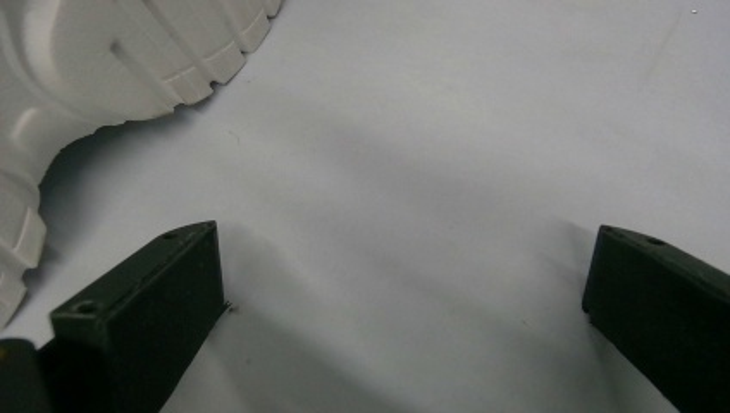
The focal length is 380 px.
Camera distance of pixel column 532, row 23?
14.4 cm.

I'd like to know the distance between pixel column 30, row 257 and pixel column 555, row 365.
14.9 cm.

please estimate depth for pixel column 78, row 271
12.1 cm.

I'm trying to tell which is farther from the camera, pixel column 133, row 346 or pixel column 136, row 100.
Pixel column 136, row 100.

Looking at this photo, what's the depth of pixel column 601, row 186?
11.5 cm.

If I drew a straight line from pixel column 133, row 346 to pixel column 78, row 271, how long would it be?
8.2 cm.

